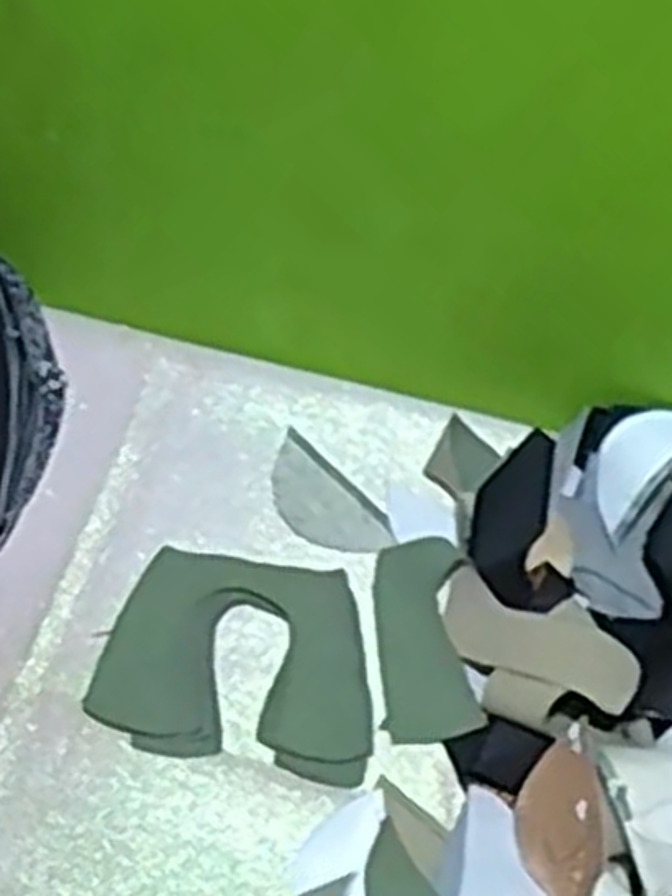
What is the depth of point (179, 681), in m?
0.743
